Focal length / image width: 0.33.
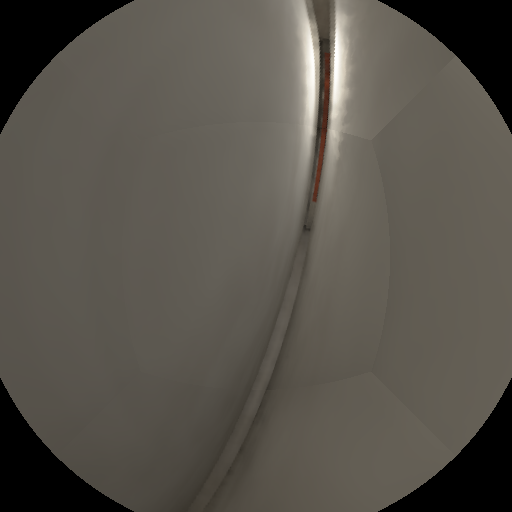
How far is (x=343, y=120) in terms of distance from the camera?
311 mm

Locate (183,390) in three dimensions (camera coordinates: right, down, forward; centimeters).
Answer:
(-6.8, 12.6, 11.5)

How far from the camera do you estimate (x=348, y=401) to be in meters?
0.065

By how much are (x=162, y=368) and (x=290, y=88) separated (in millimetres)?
424

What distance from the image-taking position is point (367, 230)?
131 millimetres

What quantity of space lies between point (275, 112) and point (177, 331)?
26.7 cm

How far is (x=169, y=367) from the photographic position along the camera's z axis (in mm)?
94

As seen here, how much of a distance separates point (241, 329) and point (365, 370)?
0.234m

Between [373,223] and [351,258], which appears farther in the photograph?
[351,258]

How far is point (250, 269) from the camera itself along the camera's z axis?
240mm

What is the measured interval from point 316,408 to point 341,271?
16.0cm

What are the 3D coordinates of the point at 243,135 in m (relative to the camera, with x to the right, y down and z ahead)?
(-0.011, -0.102, 0.119)

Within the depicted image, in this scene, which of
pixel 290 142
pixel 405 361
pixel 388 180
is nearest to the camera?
pixel 405 361

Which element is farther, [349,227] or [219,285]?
[349,227]

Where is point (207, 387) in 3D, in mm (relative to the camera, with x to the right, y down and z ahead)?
(-64, 175, 173)

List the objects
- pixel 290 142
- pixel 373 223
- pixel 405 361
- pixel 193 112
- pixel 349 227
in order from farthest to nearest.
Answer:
pixel 290 142 → pixel 349 227 → pixel 373 223 → pixel 193 112 → pixel 405 361

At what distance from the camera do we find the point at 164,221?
7.3 centimetres

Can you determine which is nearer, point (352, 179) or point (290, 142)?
point (352, 179)

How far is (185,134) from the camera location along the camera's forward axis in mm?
65

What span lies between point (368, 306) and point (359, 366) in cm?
4.1

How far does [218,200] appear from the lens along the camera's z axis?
11.6cm

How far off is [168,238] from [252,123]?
131 mm

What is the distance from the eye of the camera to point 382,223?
0.100 m
